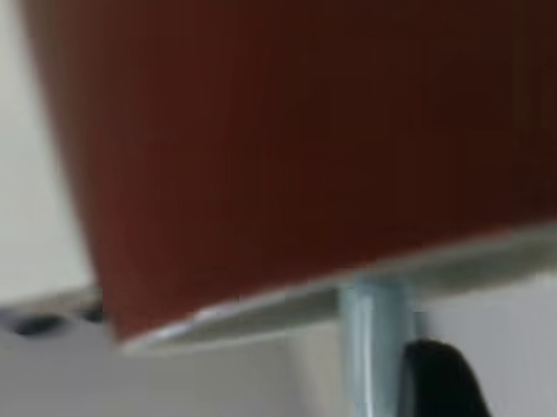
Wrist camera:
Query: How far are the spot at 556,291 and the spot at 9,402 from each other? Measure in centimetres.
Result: 122.4
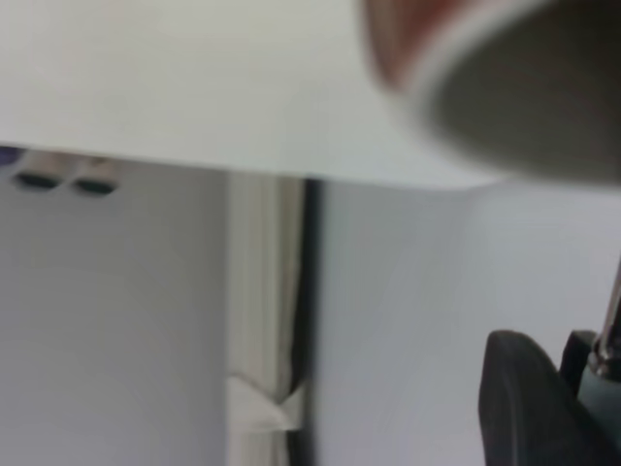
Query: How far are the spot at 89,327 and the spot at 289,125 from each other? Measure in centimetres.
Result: 128.2
